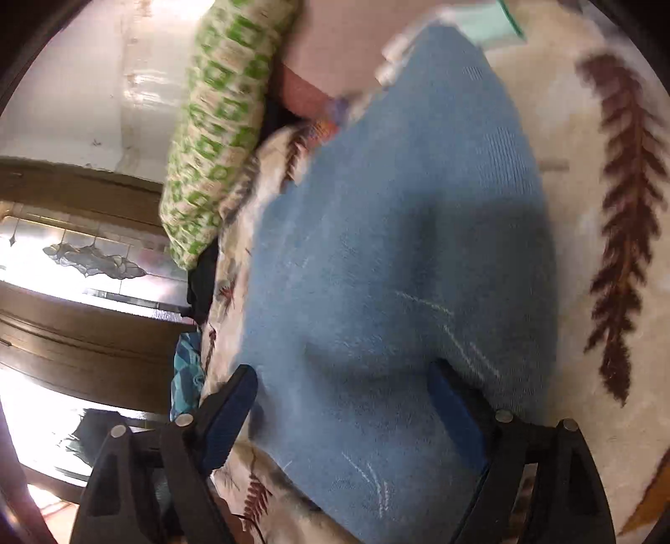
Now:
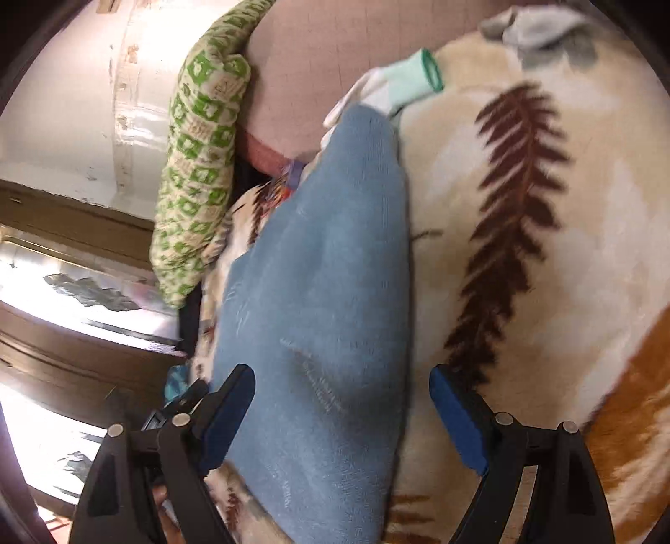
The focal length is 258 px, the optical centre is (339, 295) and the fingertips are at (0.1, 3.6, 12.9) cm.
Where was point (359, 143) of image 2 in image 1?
[454, 62]
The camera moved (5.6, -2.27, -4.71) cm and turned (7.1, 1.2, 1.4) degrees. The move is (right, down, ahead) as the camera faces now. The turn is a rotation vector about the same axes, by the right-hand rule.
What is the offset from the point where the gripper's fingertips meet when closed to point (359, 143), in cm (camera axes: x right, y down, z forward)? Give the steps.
Match in image 1: (454, 62)
Lens distortion: too large to triangulate
Depth by eye: about 17.1 cm
Right of the camera: about 1.5 cm
Down from the camera: about -11.6 cm
Offset = (right, down, depth) - fingertips = (1.5, -11.6, 17.1) - (0.1, 3.6, 12.9) = (1.4, -15.2, 4.2) cm
Between the fingers? no
